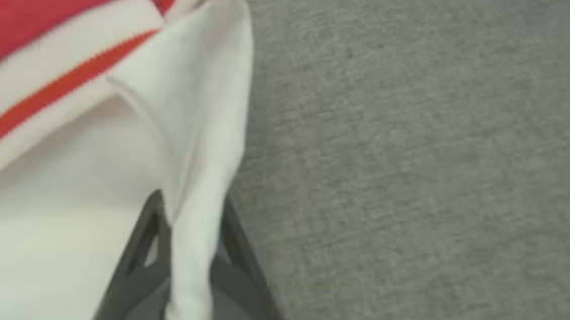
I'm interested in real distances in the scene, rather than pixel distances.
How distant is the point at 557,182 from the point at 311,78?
0.056 m

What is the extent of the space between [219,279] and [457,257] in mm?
52

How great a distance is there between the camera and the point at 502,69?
0.131m

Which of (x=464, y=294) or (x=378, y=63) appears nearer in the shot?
(x=464, y=294)

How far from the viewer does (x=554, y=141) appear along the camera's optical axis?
0.396ft

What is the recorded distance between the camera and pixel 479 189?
0.114 m

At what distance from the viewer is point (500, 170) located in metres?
0.117

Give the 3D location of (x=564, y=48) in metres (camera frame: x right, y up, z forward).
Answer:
(0.065, 0.026, 0.134)

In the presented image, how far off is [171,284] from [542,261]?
72mm

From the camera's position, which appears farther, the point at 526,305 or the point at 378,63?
the point at 378,63

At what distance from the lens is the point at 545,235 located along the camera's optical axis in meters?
0.109

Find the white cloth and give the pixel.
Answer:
(191,287)

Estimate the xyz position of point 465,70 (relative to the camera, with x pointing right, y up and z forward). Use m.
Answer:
(0.042, 0.021, 0.131)

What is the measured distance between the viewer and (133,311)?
70 mm

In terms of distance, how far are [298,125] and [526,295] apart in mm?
56

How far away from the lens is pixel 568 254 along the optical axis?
0.108m

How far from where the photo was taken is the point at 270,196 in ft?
0.368
